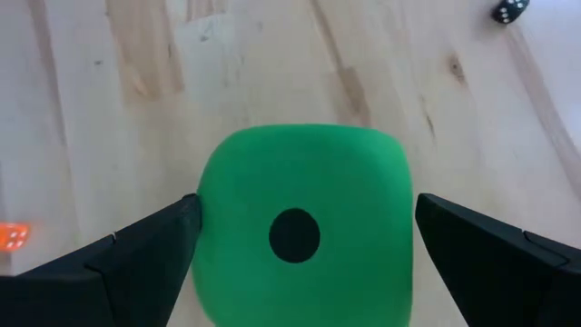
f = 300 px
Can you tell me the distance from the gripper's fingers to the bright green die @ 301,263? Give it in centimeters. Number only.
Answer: 2.1
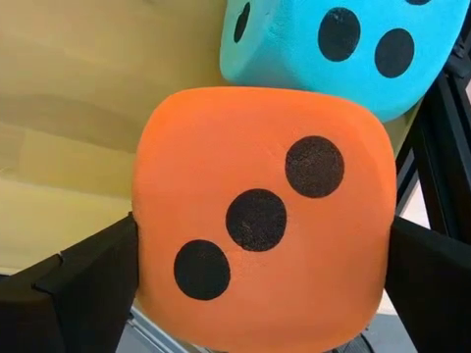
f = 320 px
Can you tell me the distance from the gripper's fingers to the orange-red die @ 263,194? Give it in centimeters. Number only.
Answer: 2.2
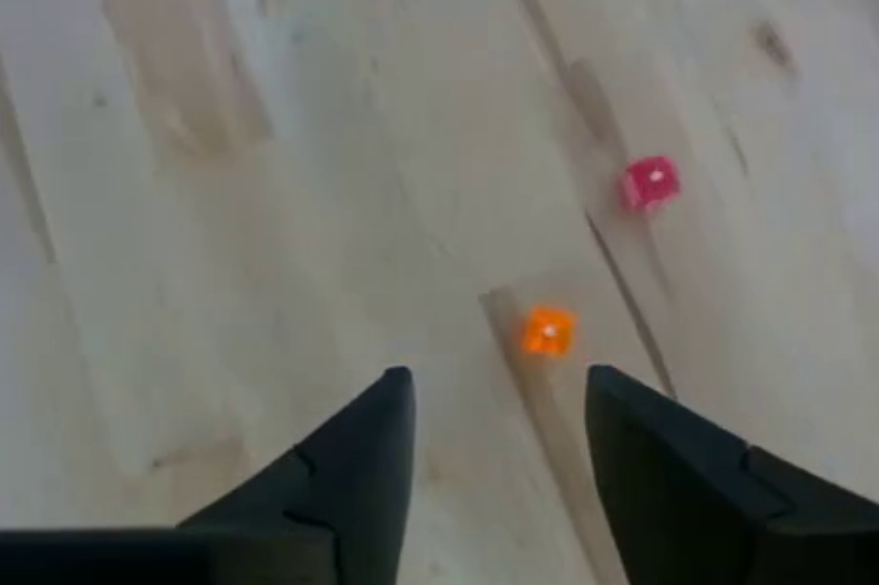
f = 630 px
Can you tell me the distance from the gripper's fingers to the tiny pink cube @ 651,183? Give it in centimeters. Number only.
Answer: 11.5
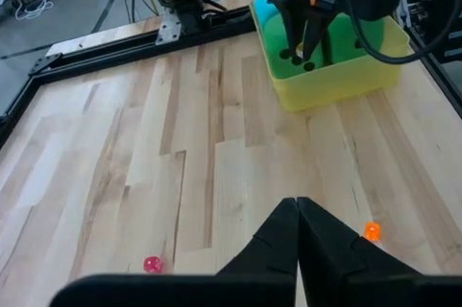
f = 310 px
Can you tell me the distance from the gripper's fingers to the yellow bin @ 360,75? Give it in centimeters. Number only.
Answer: 35.0
